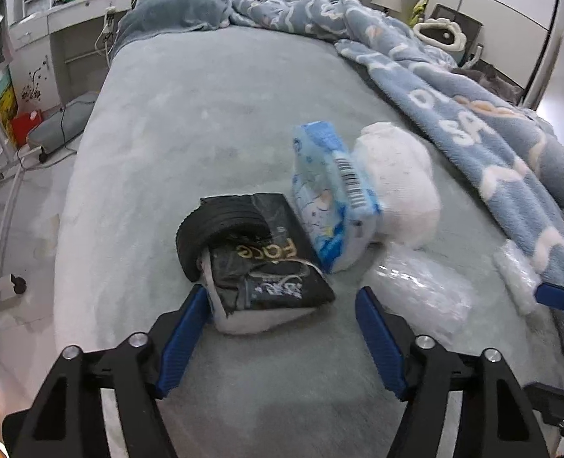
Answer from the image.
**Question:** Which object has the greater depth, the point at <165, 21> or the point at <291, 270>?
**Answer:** The point at <165, 21>

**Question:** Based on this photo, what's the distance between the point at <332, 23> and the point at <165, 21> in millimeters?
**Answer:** About 538 mm

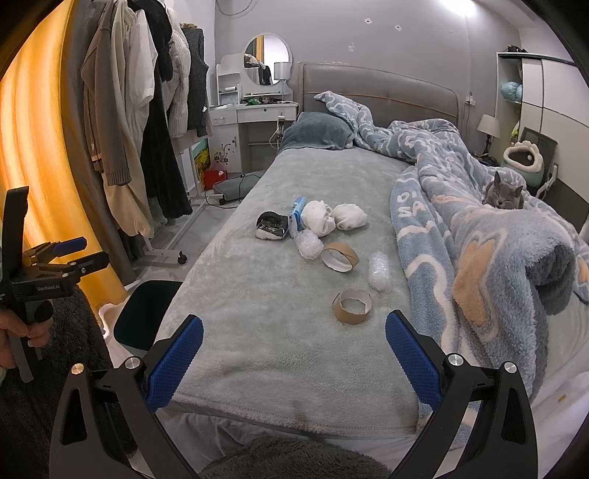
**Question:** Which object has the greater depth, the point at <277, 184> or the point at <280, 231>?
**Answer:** The point at <277, 184>

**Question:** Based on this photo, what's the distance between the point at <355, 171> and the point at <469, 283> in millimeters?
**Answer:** About 658 mm

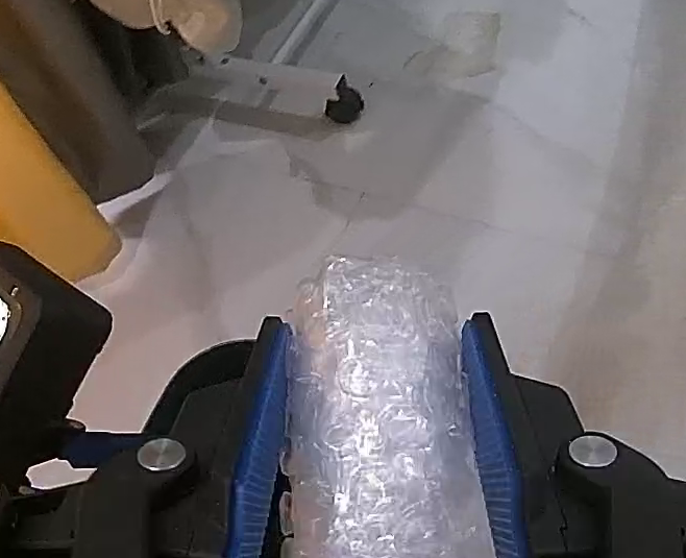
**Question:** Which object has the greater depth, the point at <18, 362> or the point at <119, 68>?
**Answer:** The point at <119, 68>

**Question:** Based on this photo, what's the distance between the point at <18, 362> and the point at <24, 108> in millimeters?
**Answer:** About 577 mm

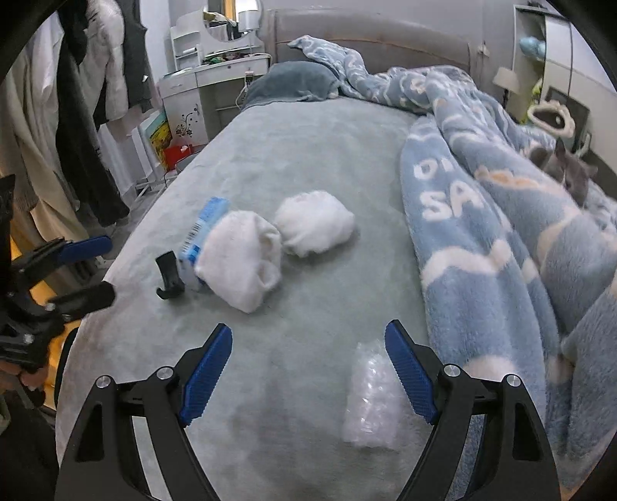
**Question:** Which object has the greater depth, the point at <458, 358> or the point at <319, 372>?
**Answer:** The point at <319, 372>

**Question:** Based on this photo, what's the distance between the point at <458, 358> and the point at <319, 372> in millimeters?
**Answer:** About 92 mm

